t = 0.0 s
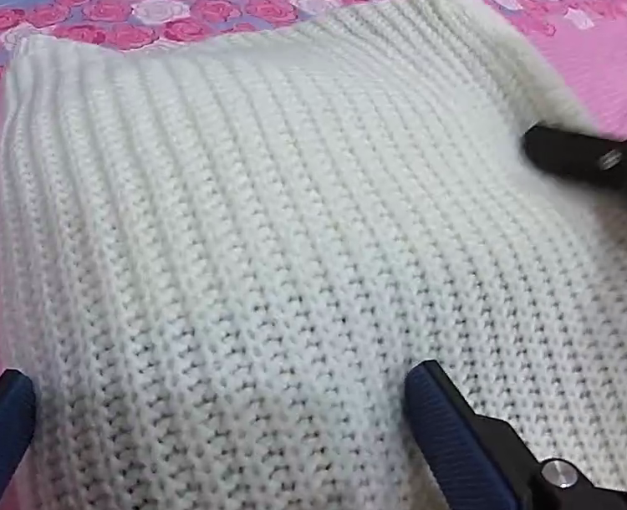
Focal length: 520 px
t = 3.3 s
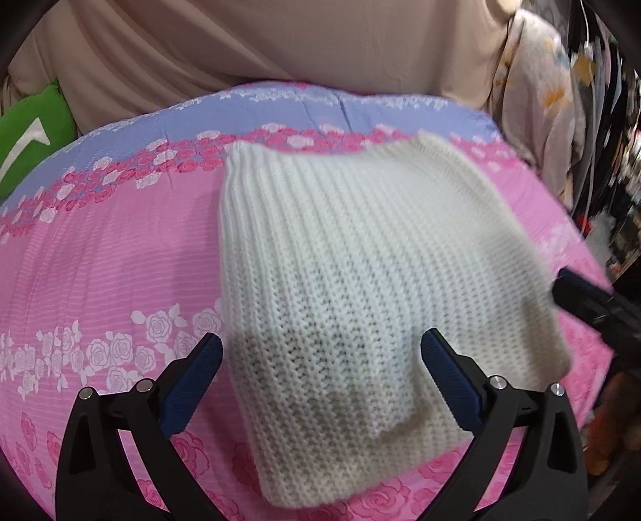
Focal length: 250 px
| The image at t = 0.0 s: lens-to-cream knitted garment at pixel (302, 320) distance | 0.118 m |
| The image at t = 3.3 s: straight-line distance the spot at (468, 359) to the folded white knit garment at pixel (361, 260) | 0.070 m |
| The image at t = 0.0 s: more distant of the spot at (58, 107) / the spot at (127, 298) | The spot at (58, 107) |
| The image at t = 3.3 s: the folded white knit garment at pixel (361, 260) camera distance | 0.122 m |
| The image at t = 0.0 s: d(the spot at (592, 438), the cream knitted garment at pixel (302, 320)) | 0.088 m |
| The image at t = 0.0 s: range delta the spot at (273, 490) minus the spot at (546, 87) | -0.081 m |
